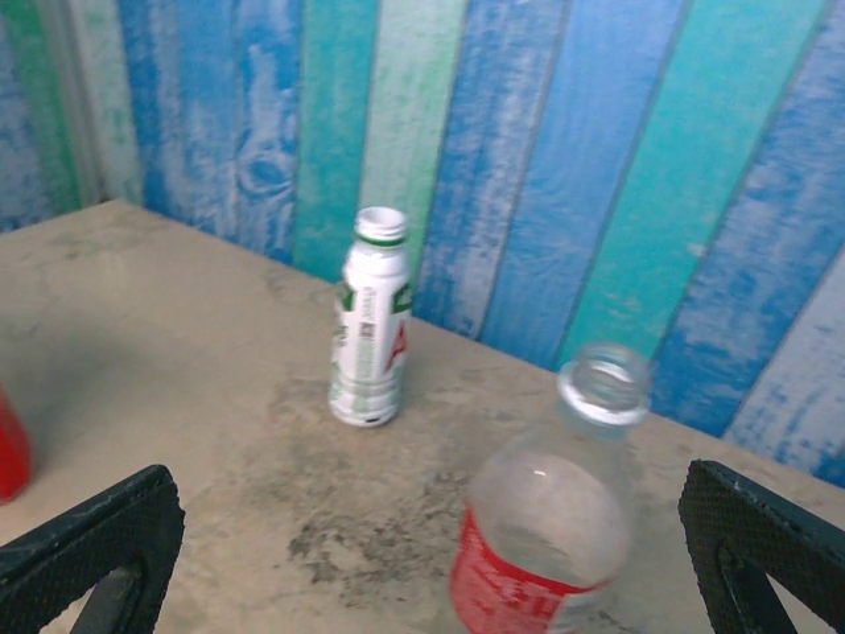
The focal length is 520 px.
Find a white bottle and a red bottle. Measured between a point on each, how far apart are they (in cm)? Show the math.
White bottle: pixel (374, 289), depth ~ 40.1 cm
Red bottle: pixel (16, 458), depth ~ 36.7 cm
Gap in the image plane ~ 28.2 cm
Depth gap = 40.1 - 36.7 = 3.4 cm
Distance = sqrt(gap in the image plane**2 + depth gap**2) = sqrt(28.2**2 + 3.4**2) = 28.4 cm
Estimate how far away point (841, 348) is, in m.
0.469
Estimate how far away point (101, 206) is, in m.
0.772
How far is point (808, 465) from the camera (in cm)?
52.6
